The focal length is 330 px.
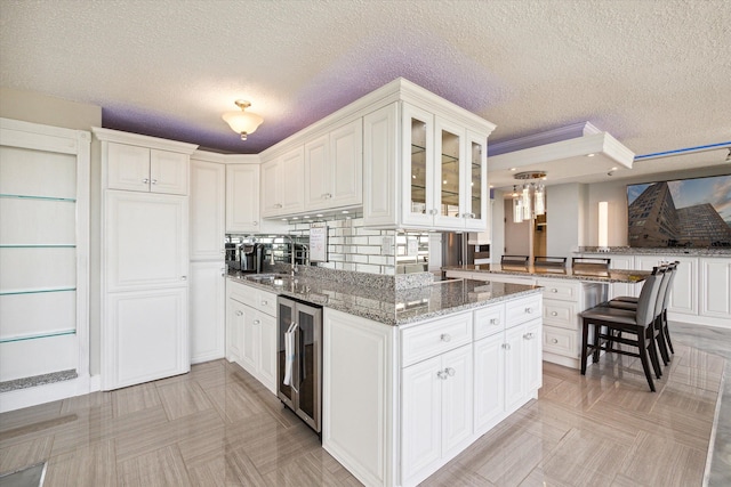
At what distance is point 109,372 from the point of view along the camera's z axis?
2.83 meters

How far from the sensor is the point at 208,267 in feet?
11.5

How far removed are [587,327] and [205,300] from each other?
12.2 ft

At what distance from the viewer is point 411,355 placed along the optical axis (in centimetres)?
161

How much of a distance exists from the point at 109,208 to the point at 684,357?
229 inches

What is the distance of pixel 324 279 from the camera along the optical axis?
316 cm

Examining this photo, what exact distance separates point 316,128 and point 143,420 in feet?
8.28

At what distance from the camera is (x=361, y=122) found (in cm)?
234

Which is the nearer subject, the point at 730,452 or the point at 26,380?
the point at 730,452

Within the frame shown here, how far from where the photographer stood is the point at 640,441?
2.09 metres

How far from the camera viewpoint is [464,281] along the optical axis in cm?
295

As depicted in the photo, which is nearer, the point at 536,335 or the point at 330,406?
the point at 330,406

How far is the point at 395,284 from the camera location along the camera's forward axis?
2.54m

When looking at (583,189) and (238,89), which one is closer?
(238,89)

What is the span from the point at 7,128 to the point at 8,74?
0.42 m

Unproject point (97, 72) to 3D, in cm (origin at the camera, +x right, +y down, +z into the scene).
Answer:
(-187, -119, 233)

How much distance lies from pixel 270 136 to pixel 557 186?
18.5 feet

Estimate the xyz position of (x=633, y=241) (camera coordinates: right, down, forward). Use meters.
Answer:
(4.74, -0.04, 5.91)

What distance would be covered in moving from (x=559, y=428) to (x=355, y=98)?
9.30ft

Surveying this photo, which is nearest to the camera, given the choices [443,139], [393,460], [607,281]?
[393,460]

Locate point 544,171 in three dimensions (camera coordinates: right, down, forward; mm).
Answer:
(2121, -854, 3965)

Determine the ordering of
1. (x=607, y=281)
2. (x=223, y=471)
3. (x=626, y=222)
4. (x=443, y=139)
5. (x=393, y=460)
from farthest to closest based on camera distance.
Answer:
(x=626, y=222) → (x=607, y=281) → (x=443, y=139) → (x=223, y=471) → (x=393, y=460)

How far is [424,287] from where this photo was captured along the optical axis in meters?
2.61
